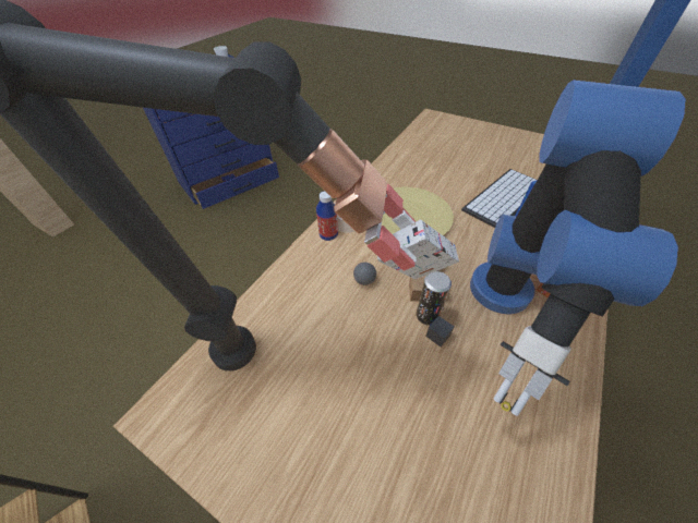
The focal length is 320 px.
For this image, determine the depth of the cube @ <440, 331>.
[A] 68 cm [B] 103 cm [C] 157 cm
Answer: A
How much larger is the depth of the ball @ <364, 274> than that of the box @ <424, 250>?
[A] 35 cm [B] 67 cm
Answer: A
In this picture, how far from the camera is the can @ <433, 296>?
[A] 65 cm [B] 143 cm
Answer: A
which is nearer, pixel <161, 130> or pixel <165, 357>
[A] pixel <161, 130> [B] pixel <165, 357>
Answer: B
